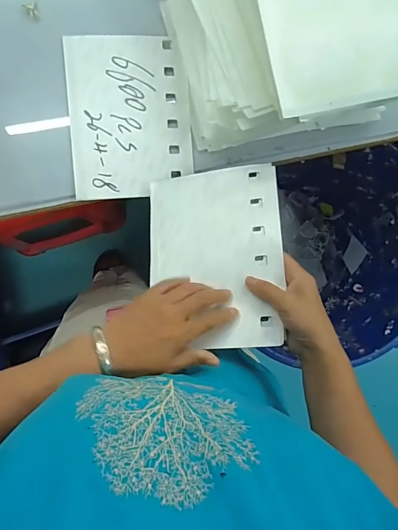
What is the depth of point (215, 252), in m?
0.469
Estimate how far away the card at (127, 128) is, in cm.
54.3
